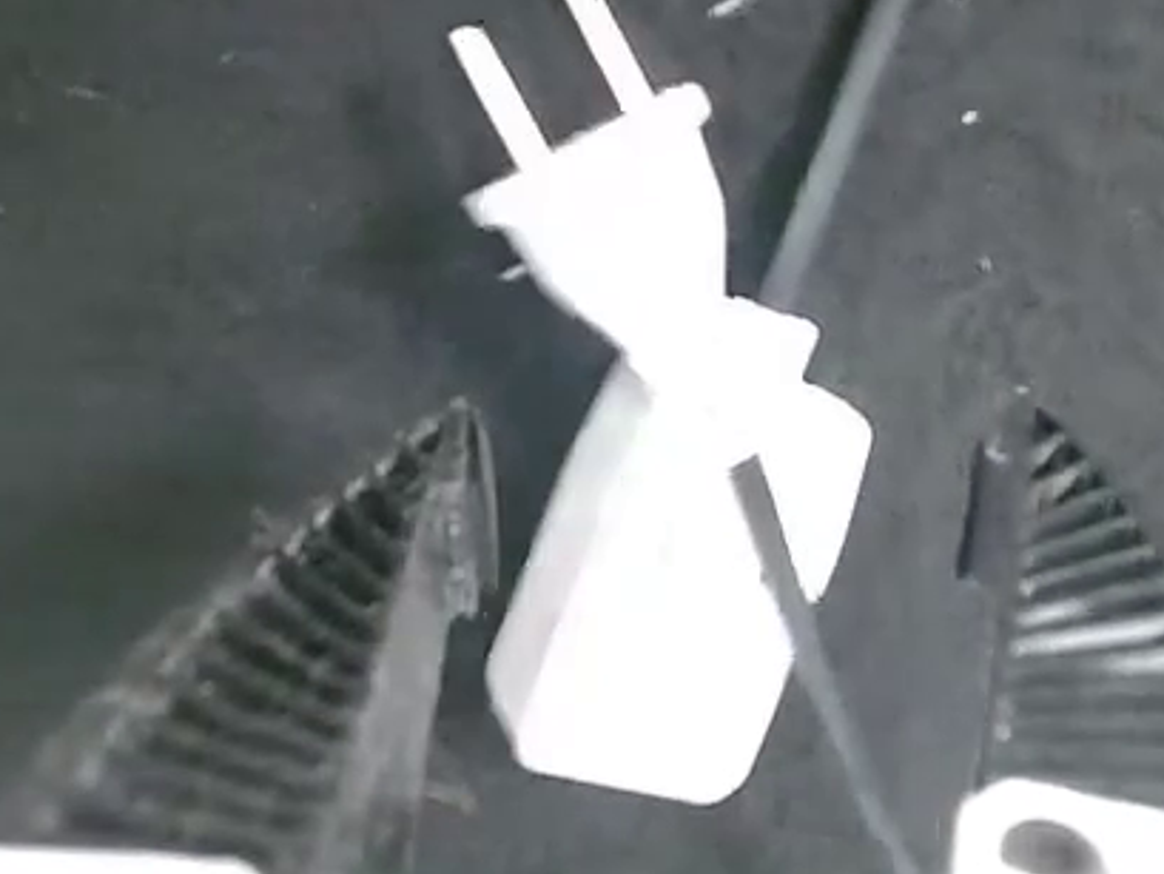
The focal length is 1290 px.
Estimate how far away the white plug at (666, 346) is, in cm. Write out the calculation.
Physical size ≈ 8.4 cm
Opposite edges: (652, 93), (693, 801)
Size in the image = √((693 - 652)² + (801 - 93)²) = 709 px
Distance = focal length × physical size / size in the image = 1290 × 8.4 / 709 = 15.3 cm
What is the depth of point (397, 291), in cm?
14.8
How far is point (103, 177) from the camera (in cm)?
13.6
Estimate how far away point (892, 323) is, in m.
0.167
